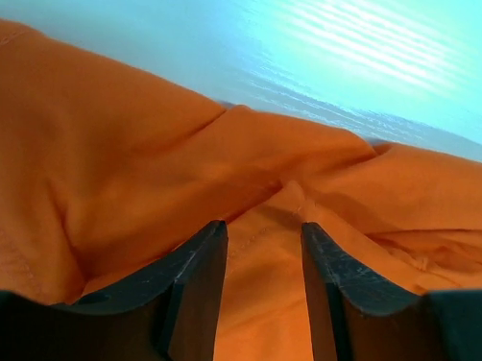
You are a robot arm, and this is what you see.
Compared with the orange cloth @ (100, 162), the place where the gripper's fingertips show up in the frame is lower.
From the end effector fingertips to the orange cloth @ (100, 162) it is 0.07 m.
